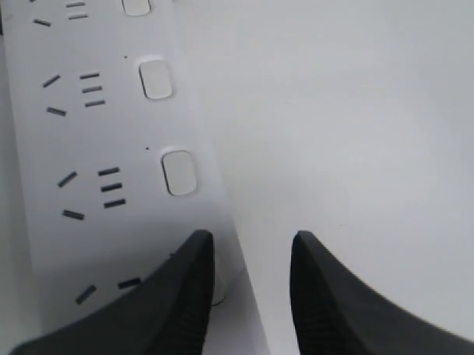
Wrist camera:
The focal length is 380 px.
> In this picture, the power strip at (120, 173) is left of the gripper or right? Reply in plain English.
The power strip at (120, 173) is positioned to the gripper's left.
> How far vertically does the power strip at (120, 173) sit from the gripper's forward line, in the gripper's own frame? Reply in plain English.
The end-effector-frame vertical offset from the gripper line to the power strip at (120, 173) comes out to 2.6 cm up.
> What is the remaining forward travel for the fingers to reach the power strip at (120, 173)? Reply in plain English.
Counting only the direction the gripper points, the power strip at (120, 173) is ahead of the jaw tips by 2.7 cm.
